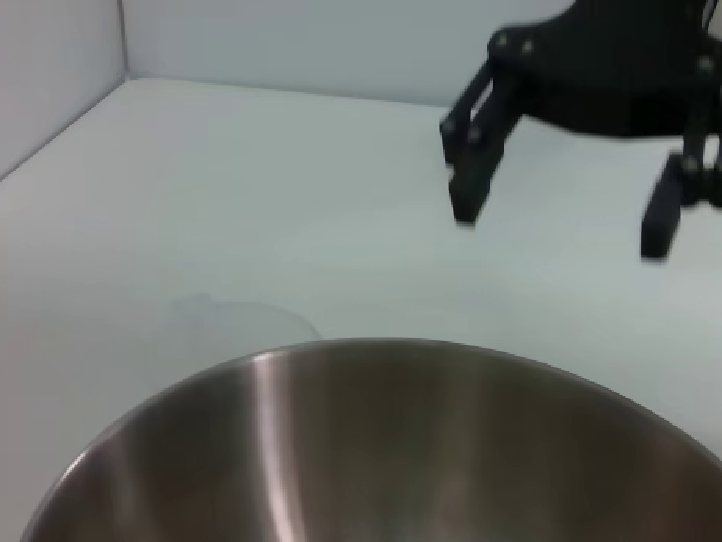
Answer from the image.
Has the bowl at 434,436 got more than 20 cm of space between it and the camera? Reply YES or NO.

YES

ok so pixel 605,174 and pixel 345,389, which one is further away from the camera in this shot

Pixel 605,174

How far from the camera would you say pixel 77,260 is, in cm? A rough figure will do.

56 cm

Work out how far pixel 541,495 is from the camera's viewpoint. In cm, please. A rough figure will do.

35 cm

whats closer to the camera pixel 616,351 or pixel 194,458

Pixel 194,458

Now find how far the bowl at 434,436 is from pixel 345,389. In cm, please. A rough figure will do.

4 cm

